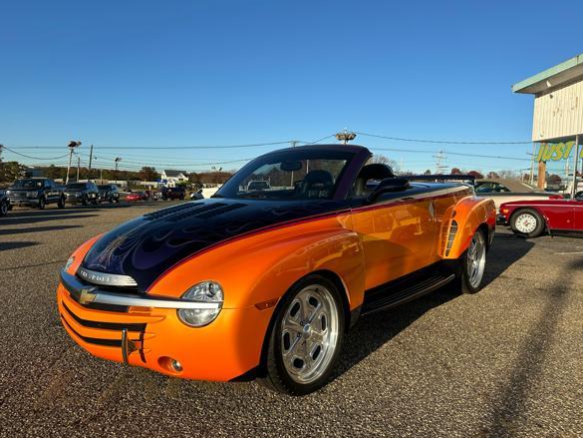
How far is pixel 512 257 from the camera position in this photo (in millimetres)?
7873

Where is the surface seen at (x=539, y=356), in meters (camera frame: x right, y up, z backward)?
(1.91, -1.06, -3.33)

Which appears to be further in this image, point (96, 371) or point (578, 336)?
point (578, 336)

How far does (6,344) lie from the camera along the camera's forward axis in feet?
11.3

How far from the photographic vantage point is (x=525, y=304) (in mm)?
4760

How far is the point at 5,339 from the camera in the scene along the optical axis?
3.54 metres

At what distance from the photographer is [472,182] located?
20.0 feet

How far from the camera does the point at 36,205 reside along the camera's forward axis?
2362 centimetres

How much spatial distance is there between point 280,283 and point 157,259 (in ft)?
2.40

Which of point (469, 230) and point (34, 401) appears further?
point (469, 230)

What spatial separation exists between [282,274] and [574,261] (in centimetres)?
713

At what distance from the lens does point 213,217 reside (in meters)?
3.06

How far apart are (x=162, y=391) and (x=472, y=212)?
3.82 meters

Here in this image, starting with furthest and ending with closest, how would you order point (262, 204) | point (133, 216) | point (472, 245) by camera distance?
point (133, 216)
point (472, 245)
point (262, 204)

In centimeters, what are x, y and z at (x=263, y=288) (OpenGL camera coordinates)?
(-15, -38, -232)

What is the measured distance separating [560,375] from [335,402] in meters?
1.64

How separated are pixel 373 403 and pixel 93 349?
168 cm

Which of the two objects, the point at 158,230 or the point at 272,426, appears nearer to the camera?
the point at 272,426

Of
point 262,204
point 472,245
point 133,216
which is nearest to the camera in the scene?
point 262,204

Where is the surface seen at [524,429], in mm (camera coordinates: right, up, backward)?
(1264, -1140, -2334)

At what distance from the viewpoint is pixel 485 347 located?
351cm

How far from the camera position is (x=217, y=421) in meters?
2.38

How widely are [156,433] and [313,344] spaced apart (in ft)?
3.53
